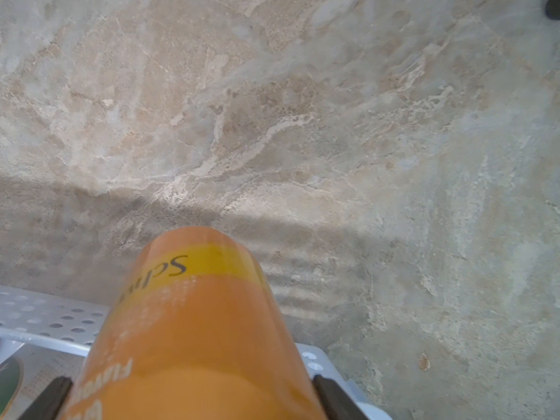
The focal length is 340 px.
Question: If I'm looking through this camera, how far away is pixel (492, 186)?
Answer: 27.3 cm

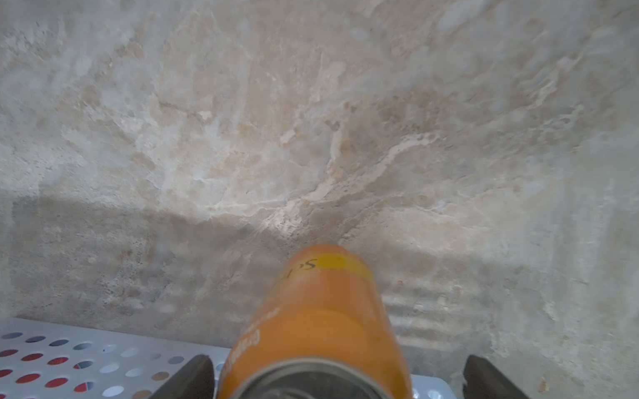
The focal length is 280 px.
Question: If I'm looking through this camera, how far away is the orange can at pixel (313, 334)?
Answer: 8.2 cm

